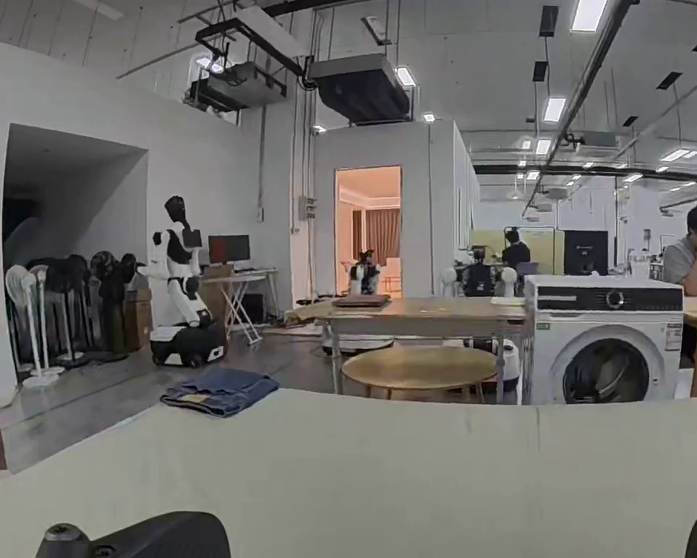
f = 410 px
From the look of it, the point at x=245, y=339 is 4.98 metres from the camera.
In the real scene, the point at x=480, y=482 and the point at x=241, y=56 are separated by 6.39 metres, point to point.
Comparing the point at x=454, y=128 with the point at x=181, y=163, the nearer to the camera is the point at x=181, y=163.
From the viewpoint of this photo, the point at x=265, y=499 is 0.61 metres away.
The real-world distance between the point at x=454, y=128 and the point at x=245, y=339 is approximately 4.48 metres.
The nearer to the camera, of the point at x=241, y=56 and the point at x=245, y=197, is the point at x=241, y=56.
The depth of the point at x=480, y=482 is 0.61 metres.
